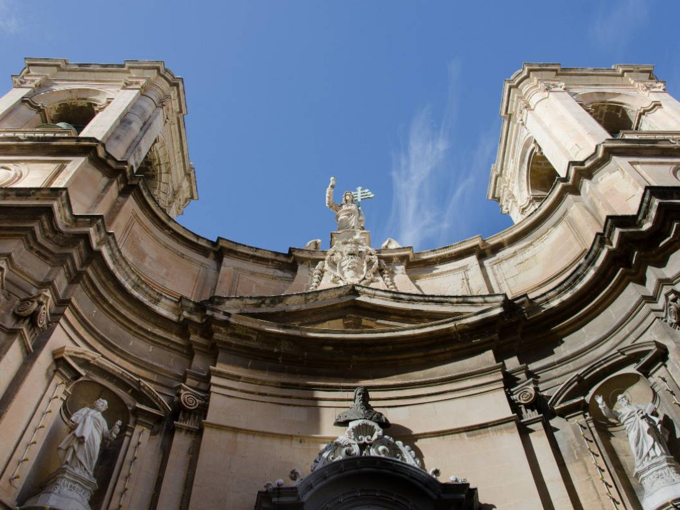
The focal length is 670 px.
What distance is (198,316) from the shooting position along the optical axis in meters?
11.9

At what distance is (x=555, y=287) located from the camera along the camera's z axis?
1192cm

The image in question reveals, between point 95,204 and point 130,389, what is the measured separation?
4.32 m

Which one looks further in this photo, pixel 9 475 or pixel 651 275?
pixel 651 275

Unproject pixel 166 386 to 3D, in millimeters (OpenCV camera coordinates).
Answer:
(-2835, 2144, 10957)

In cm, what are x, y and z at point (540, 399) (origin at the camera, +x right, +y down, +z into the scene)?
(322, 232, 1064)

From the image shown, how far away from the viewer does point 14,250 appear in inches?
391

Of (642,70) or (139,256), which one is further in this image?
(642,70)

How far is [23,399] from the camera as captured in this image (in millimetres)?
8649

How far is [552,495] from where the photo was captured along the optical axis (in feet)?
30.3

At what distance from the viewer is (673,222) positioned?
1062cm

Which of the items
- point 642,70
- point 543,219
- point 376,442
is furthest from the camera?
point 642,70

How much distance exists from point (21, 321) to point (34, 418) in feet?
4.35

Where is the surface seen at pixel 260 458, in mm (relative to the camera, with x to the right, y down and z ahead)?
(-1203, 3103, 10170)

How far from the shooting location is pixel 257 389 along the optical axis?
11.3m

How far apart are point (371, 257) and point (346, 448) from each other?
6444mm

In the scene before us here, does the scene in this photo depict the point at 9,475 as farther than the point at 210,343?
No

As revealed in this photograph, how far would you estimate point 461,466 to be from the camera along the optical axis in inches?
394

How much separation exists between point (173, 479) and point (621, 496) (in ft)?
20.3

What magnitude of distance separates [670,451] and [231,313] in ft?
23.8

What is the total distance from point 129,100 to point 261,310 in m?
8.27

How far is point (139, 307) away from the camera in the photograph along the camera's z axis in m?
11.5

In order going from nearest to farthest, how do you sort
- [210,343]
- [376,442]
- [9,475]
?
1. [9,475]
2. [376,442]
3. [210,343]
